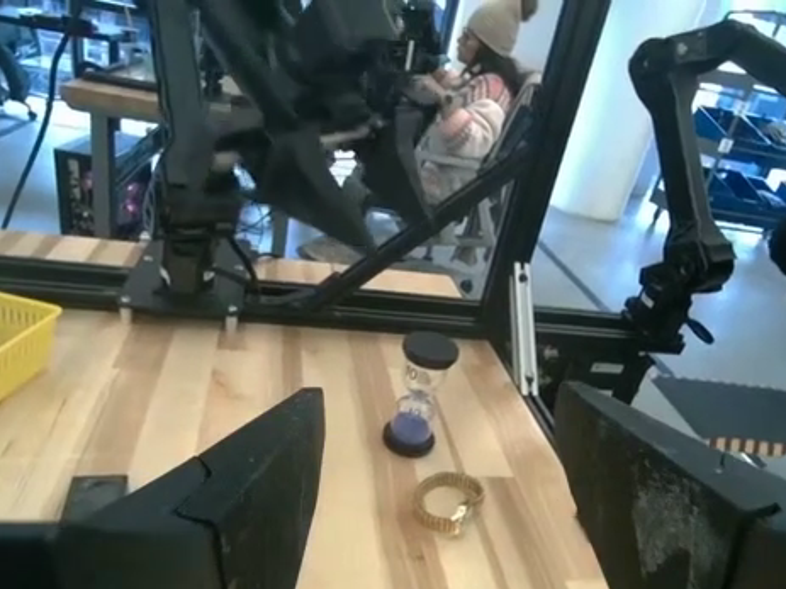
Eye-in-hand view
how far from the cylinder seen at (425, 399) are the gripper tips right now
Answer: 357 millimeters.
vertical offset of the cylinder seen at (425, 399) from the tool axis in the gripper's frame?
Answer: Down by 172 millimeters.
